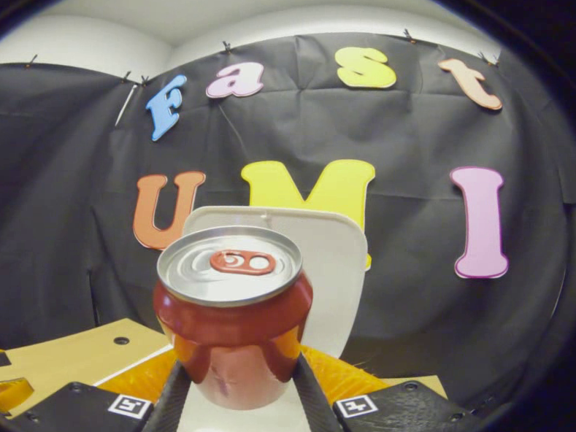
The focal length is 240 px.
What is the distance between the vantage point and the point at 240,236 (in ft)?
0.31

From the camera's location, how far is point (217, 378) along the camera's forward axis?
0.07 m

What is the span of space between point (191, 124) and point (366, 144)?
1.998 feet

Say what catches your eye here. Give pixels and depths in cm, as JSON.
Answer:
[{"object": "can", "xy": [232, 303], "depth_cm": 6.3}]

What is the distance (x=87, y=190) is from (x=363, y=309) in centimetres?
119.3

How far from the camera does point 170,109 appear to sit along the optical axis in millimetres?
811

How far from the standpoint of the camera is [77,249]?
702 mm

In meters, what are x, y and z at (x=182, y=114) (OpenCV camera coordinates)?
(-0.392, -0.480, 0.781)

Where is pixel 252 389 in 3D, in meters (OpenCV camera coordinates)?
(-0.013, 0.095, 0.083)

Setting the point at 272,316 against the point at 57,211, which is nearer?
the point at 272,316

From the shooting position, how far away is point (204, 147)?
0.71m

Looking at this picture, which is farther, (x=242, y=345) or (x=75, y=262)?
(x=75, y=262)

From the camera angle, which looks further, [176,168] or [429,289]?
[176,168]

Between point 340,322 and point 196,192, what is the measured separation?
62.9 cm

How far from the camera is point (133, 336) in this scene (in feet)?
1.84

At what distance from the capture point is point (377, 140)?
557 mm

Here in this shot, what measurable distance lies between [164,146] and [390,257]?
0.87 metres

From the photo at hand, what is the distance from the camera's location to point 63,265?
2.060ft
